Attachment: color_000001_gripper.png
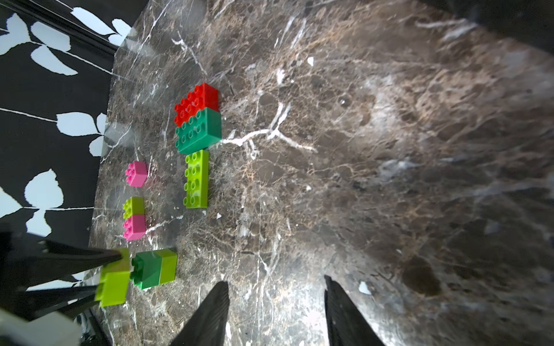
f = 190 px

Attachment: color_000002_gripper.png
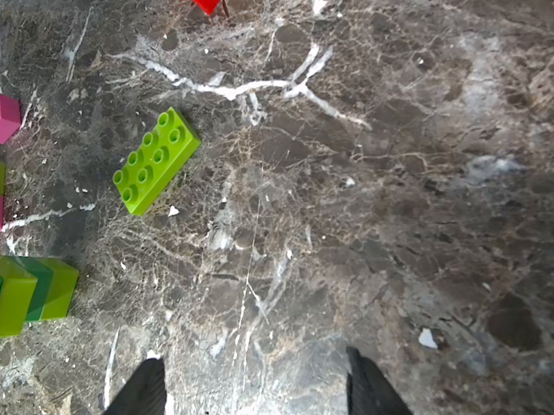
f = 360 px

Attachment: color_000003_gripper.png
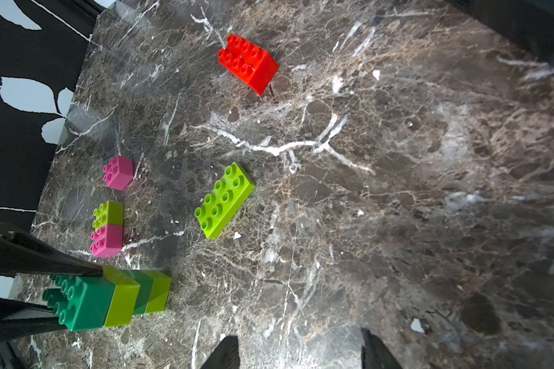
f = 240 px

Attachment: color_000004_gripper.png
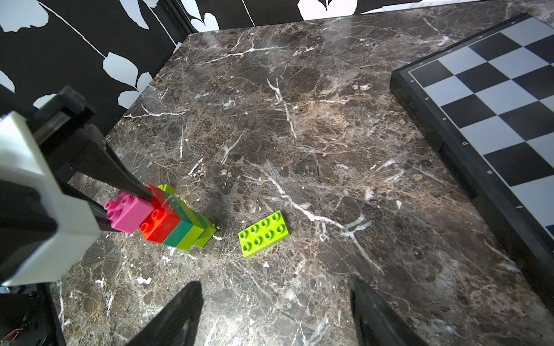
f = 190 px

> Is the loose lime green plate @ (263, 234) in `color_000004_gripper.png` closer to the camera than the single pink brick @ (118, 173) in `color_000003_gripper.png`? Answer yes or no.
yes
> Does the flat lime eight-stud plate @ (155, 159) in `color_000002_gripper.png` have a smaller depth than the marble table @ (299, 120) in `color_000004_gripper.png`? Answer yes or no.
yes
